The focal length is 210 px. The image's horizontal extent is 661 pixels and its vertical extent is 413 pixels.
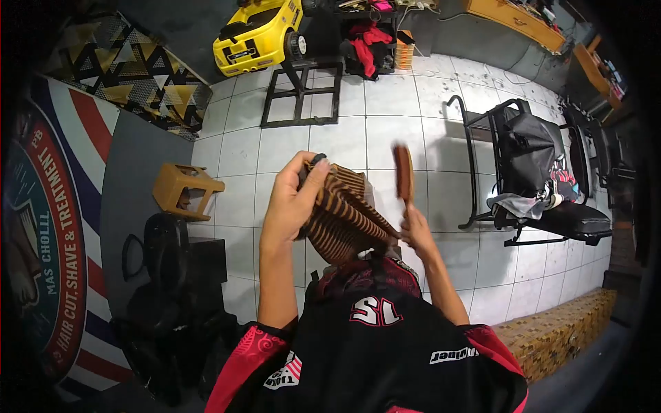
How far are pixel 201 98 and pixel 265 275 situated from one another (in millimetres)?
2101

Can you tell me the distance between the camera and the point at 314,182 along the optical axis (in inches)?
10.02

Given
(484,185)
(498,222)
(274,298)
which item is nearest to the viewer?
(274,298)

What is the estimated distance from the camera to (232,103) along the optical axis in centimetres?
164.6

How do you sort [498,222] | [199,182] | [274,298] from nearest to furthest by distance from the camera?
[274,298], [498,222], [199,182]

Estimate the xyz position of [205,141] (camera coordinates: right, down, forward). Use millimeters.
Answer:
(-1133, -658, 1665)

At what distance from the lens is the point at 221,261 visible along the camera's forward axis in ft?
4.798

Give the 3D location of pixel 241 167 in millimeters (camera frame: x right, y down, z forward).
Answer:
(-668, -349, 1538)

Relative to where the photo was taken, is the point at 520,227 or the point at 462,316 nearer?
the point at 462,316

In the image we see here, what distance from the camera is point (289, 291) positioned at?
31.1cm

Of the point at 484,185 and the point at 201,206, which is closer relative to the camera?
the point at 484,185

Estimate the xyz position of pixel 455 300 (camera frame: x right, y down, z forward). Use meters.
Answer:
(0.271, 0.186, 0.356)

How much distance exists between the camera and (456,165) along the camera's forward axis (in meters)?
1.181

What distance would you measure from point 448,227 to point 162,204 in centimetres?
191.0

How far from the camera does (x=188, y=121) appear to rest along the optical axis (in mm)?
1547

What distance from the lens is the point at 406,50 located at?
1.083m

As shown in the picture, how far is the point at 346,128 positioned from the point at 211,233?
1.343 meters

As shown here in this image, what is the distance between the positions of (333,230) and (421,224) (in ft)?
0.654

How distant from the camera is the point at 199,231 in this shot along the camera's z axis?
1.600 meters

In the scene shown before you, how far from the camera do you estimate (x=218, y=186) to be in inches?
59.66

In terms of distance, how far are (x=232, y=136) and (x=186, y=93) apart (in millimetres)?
699

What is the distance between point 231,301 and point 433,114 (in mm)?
2131
